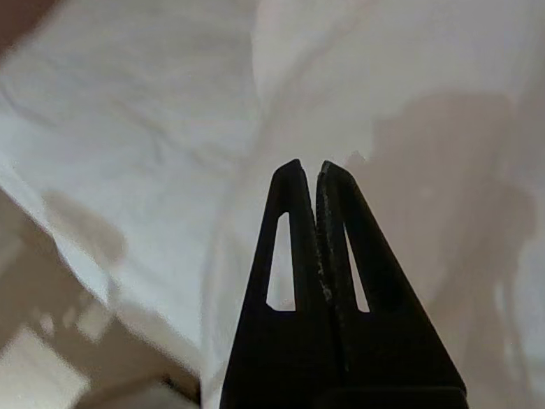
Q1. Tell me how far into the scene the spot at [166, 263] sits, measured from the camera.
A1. 18.0 inches

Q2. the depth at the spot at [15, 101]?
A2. 23.3 inches

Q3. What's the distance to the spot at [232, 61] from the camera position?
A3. 21.5 inches

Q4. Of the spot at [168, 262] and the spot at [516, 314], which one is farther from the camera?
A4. the spot at [168, 262]

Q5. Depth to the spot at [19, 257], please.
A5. 51.9 inches

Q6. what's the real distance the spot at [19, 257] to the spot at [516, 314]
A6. 52.8 inches

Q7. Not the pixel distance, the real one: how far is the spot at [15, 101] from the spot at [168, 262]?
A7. 13.1 inches

